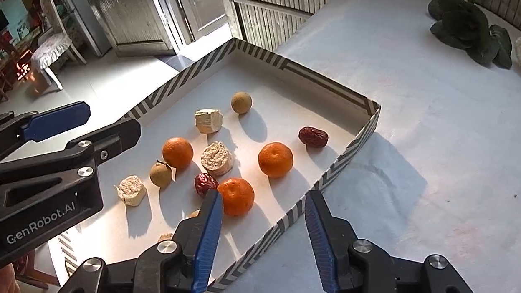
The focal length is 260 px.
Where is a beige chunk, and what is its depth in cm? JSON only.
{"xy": [131, 189], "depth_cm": 23.8}
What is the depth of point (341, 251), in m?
0.075
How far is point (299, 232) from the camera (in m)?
0.204
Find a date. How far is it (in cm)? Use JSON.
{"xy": [312, 136], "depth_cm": 24.1}
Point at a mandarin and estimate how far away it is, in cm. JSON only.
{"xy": [274, 157], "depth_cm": 22.3}
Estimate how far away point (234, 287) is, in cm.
18.3
